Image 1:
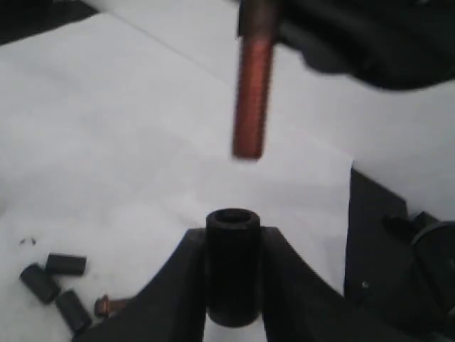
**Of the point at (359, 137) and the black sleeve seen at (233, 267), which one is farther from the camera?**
point at (359, 137)

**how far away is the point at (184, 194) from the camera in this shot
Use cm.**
46.6

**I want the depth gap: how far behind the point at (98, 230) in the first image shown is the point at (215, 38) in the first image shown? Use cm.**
28.7

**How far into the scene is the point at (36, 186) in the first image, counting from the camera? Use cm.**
38.8

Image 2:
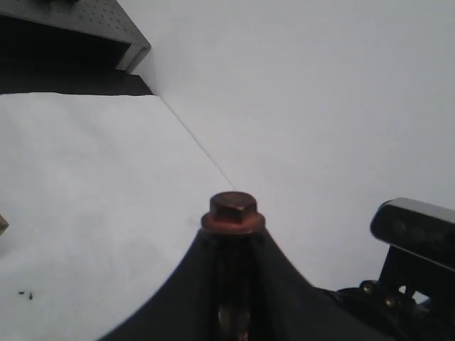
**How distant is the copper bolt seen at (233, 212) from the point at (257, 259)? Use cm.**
1.7

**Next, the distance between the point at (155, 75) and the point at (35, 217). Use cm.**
48.6

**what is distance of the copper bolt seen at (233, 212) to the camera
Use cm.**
10.4

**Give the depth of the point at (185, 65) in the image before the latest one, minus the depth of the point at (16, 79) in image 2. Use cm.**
20.2

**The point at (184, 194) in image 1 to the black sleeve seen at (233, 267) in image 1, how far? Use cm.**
36.8

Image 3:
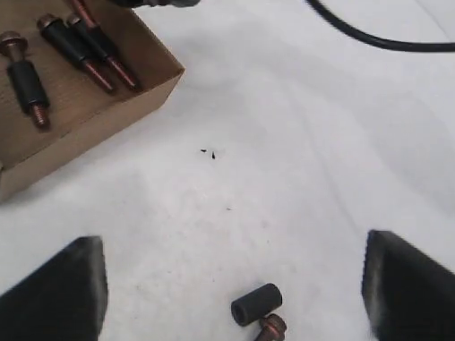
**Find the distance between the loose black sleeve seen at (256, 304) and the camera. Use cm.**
30.3

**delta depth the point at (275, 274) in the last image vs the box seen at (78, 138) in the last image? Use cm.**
6.2

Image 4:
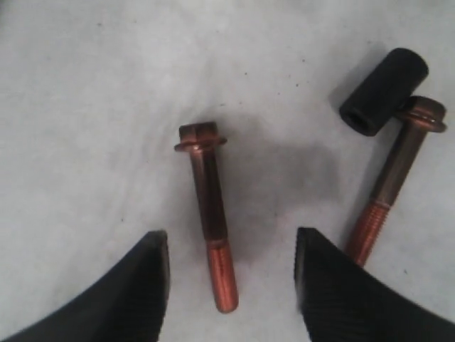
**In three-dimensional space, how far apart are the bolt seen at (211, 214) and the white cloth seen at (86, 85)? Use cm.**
6.7

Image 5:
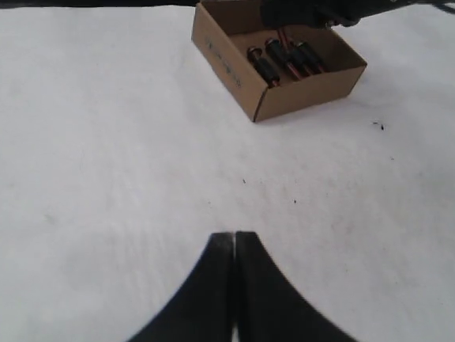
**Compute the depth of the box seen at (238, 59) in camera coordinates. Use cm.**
40.7

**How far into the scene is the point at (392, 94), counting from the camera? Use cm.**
51.0

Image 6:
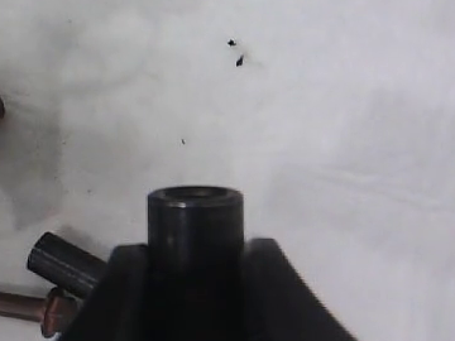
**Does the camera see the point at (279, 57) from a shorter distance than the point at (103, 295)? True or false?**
false

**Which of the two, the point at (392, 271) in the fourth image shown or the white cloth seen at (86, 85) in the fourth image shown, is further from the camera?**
point at (392, 271) in the fourth image shown

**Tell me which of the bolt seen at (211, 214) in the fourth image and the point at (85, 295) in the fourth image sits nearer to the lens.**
point at (85, 295) in the fourth image

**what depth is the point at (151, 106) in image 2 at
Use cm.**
75.1

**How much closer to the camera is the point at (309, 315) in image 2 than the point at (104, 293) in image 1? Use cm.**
27.0

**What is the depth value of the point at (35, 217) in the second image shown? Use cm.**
39.3

